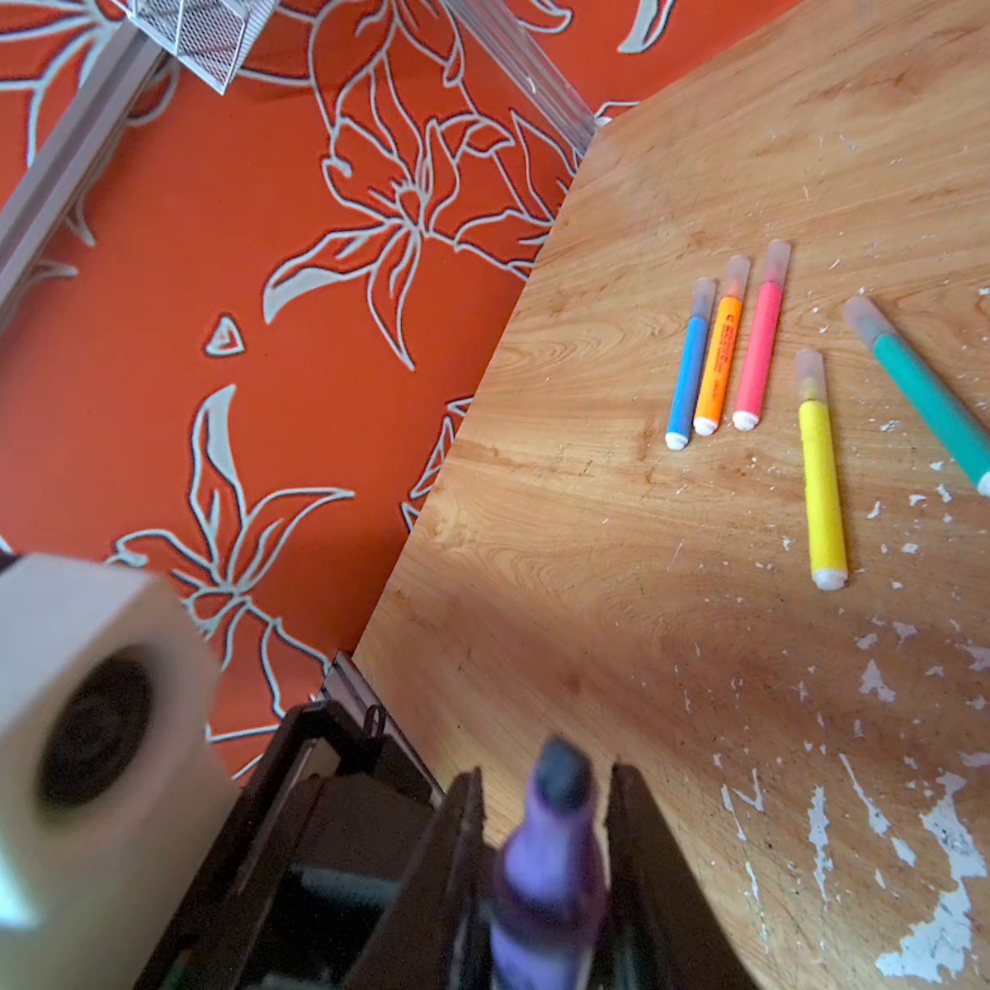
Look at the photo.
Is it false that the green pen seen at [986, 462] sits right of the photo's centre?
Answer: No
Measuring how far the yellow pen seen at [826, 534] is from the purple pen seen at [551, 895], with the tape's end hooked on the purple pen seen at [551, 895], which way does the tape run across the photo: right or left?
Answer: Right
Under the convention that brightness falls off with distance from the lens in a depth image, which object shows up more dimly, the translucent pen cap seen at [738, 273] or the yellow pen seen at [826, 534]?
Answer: The translucent pen cap
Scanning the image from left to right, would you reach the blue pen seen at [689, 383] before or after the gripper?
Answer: After
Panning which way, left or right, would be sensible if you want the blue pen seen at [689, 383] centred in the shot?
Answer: Right
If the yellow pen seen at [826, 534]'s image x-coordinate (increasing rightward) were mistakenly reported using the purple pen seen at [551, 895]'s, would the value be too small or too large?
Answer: Too small
